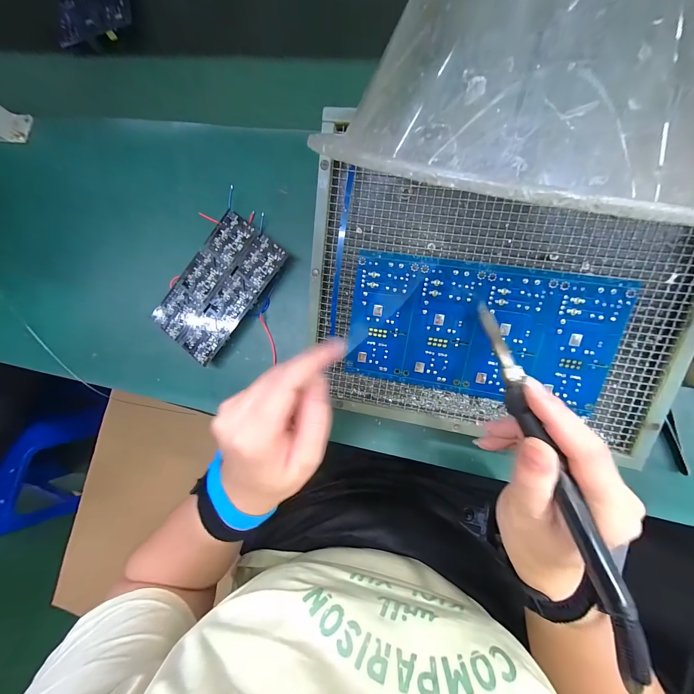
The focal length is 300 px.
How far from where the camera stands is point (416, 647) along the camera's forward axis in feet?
0.66

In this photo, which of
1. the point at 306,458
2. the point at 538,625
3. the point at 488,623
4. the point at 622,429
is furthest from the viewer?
the point at 538,625

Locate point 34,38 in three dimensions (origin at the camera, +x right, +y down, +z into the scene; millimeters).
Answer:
(-377, -374, 364)

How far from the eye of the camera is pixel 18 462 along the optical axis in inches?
30.14

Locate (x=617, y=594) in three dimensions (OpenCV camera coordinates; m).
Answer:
(0.132, 0.121, 0.147)

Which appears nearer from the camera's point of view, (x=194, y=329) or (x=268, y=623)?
(x=268, y=623)

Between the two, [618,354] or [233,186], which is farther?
[233,186]

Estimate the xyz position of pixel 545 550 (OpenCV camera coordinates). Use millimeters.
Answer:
(121, 124, 184)

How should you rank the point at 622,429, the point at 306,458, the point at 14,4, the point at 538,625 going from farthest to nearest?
1. the point at 14,4
2. the point at 538,625
3. the point at 622,429
4. the point at 306,458

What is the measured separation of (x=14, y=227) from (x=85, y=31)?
12.98 inches

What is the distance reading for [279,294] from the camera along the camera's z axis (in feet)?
1.12

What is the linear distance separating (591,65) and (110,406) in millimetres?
911

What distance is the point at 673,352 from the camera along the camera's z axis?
0.23 m

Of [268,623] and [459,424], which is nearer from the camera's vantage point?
[268,623]

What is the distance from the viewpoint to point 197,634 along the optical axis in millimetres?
205

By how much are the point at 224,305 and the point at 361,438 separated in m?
0.21

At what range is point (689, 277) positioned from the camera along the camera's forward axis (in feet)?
0.71

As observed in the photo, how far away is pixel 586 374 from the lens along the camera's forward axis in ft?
0.75

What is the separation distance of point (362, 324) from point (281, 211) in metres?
0.18

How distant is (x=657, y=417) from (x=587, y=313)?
110 mm

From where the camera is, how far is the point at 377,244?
0.26 meters

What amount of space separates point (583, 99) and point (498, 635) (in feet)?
1.01

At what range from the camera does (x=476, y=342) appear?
23.9 cm
